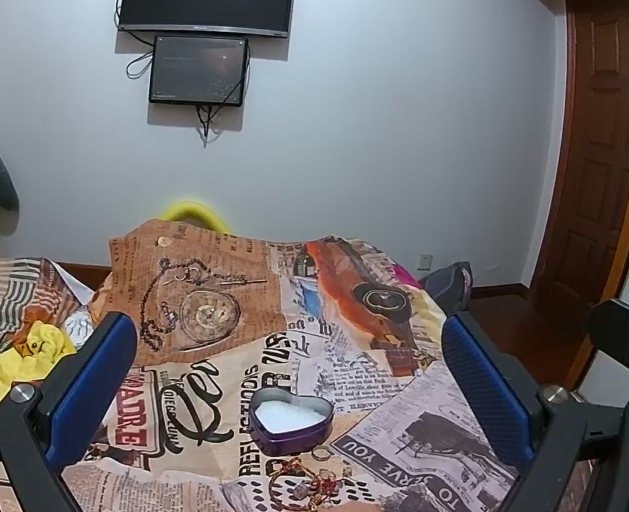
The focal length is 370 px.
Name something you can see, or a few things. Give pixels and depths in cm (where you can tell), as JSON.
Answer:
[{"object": "loose ring", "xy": [321, 452]}, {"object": "newspaper-print bed cover", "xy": [408, 424], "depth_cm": 43.3}, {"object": "yellow cloth", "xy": [32, 358], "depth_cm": 49.9}, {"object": "purple heart-shaped tin", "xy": [292, 421], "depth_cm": 40.5}]

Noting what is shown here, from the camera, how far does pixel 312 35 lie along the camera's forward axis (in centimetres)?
140.1

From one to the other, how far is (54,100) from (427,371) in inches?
67.67

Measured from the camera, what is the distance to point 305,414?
0.425 metres

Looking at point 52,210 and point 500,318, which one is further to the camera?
point 500,318

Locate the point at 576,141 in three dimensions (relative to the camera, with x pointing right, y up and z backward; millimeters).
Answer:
(1587, 614, -1701)

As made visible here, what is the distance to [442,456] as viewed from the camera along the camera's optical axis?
36.1 cm

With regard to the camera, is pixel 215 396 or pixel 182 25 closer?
pixel 215 396

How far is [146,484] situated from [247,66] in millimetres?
1521

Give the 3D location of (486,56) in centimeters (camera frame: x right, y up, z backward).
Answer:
(96.3, 104.1, -161.7)

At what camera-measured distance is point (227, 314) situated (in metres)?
0.752

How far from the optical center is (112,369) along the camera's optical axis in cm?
9.1

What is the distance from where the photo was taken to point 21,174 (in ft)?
4.218

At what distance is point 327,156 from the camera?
1.627 meters

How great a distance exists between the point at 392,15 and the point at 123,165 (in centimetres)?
143.5

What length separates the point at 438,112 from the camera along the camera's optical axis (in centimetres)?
167.1

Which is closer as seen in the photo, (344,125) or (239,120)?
(239,120)

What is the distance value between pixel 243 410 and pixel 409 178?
1552 millimetres
